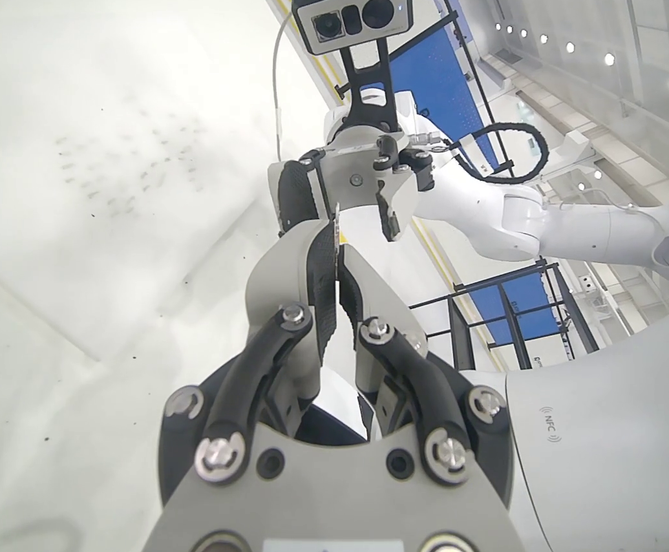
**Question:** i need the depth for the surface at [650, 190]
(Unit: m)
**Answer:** 4.876 m.

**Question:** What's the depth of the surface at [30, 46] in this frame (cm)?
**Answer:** 17.4 cm.

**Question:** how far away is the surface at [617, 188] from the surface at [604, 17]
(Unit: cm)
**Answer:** 307.6 cm.

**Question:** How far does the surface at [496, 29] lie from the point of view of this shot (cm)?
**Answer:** 614.4 cm.

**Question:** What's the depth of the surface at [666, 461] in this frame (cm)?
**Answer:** 27.0 cm.

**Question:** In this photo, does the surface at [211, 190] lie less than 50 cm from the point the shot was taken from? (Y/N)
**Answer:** Y.

